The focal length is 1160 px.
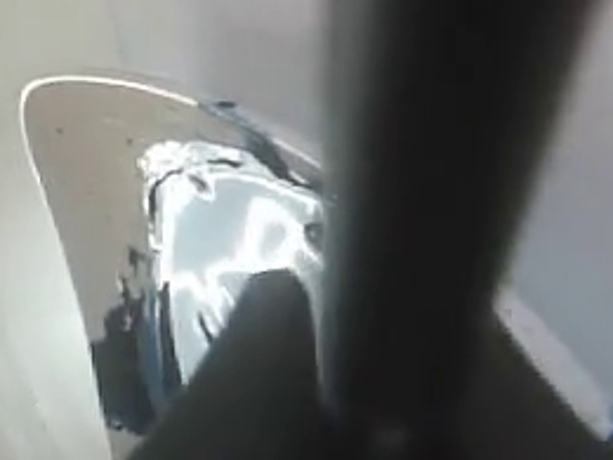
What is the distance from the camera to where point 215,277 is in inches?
11.58

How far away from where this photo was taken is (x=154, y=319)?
337 millimetres

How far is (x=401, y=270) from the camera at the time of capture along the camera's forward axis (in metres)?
0.087

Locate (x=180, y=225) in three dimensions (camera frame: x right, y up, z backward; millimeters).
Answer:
(-32, 1, -298)

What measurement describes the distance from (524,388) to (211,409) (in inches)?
0.96

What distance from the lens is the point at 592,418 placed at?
0.482 feet

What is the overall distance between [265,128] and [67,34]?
0.161 meters

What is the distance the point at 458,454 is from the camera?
3.41 inches

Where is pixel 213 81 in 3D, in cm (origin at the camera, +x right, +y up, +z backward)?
(-2.2, 3.5, -27.7)

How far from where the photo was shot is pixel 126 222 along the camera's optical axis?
326mm

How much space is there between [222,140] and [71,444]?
310mm

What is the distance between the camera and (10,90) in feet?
1.414

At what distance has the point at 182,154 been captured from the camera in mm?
273

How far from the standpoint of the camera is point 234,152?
0.242 meters

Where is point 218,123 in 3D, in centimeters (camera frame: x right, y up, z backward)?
(-1.8, 2.1, -23.5)
